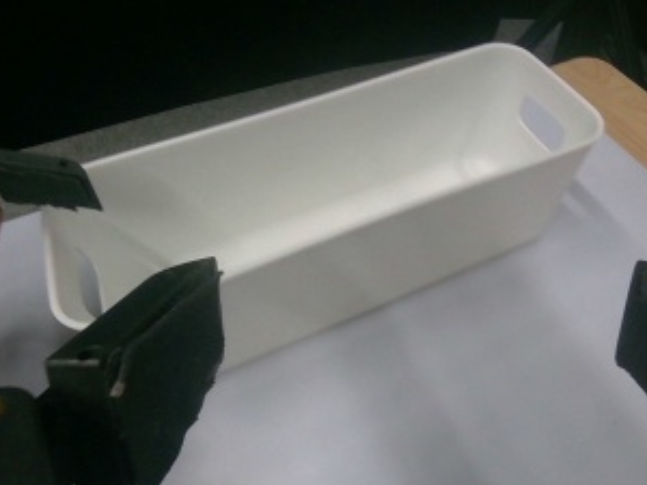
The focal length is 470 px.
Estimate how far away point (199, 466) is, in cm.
24.2
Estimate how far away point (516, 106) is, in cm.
30.7
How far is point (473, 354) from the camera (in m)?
0.276
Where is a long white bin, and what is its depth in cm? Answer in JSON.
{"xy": [348, 195], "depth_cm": 33.2}
